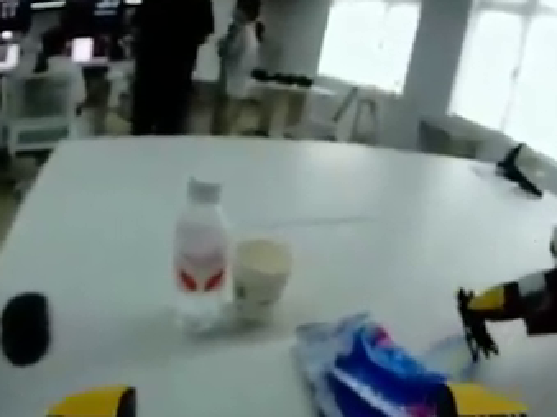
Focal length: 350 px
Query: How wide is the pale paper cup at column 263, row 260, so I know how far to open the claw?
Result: 58 mm
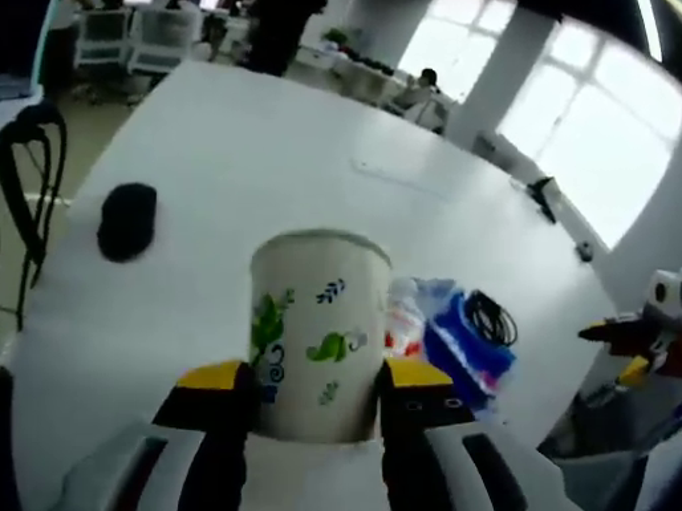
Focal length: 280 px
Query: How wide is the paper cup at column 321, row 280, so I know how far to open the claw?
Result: 51 mm
